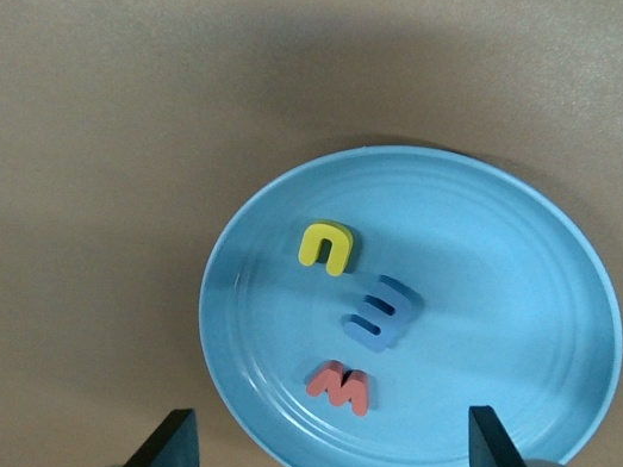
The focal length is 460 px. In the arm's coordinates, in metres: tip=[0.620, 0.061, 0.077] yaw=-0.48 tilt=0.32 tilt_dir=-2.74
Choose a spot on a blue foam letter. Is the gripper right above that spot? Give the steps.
Blue foam letter: at (385, 313)
Going straight down, the gripper lands at: (369, 318)
Gap right in the picture ≈ 0.007 m
Gap up in the picture ≈ 0.004 m
Picture right, in the arm's axes = (cos(yaw), sin(yaw)) = (cos(-0.48), sin(-0.48)) = (0.887, -0.462)
Picture up, in the arm's axes = (-sin(yaw), cos(yaw)) = (0.462, 0.887)
Move = gap right × picture right + gap up × picture up = 0.007 × (0.887, -0.462) + 0.004 × (0.462, 0.887) = (0.008, 0.000) m
Goal = tip + move = (0.620, 0.061) + (0.008, 0.000) = (0.628, 0.061) m
Distance to move = √(0.008² + 0.000²) = 0.008 m
Lined up (within 0.02 m)? 0.008 < 0.02, so yes
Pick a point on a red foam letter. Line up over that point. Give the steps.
Red foam letter: at (340, 385)
Going straight down, the gripper lands at: (369, 318)
Gap right in the picture ≈ -0.017 m
Gap up in the picture ≈ -0.043 m
Picture right, in the arm's axes = (cos(yaw), sin(yaw)) = (cos(-0.48), sin(-0.48)) = (0.887, -0.462)
Picture up, in the arm's axes = (-sin(yaw), cos(yaw)) = (0.462, 0.887)
Move = gap right × picture right + gap up × picture up = -0.017 × (0.887, -0.462) + (-0.043) × (0.462, 0.887) = (-0.035, -0.030) m
Goal = tip + move = (0.620, 0.061) + (-0.035, -0.030) = (0.585, 0.031) m
Distance to move = √((-0.035)² + (-0.030)²) = 0.046 m
Lined up before the move (within 0.02 m)? 0.046 ≥ 0.02, so no
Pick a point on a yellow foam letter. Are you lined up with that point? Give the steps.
Yellow foam letter: at (328, 232)
Going straight down, the gripper lands at: (369, 318)
Gap right in the picture ≈ -0.020 m
Gap up in the picture ≈ 0.043 m
Picture right, in the arm's axes = (cos(yaw), sin(yaw)) = (cos(-0.48), sin(-0.48)) = (0.887, -0.462)
Picture up, in the arm's axes = (-sin(yaw), cos(yaw)) = (0.462, 0.887)
Move = gap right × picture right + gap up × picture up = -0.020 × (0.887, -0.462) + 0.043 × (0.462, 0.887) = (0.002, 0.047) m
Goal = tip + move = (0.620, 0.061) + (0.002, 0.047) = (0.622, 0.108) m
Distance to move = √(0.002² + 0.047²) = 0.047 m
Lined up (within 0.02 m)? 0.047 ≥ 0.02, so no
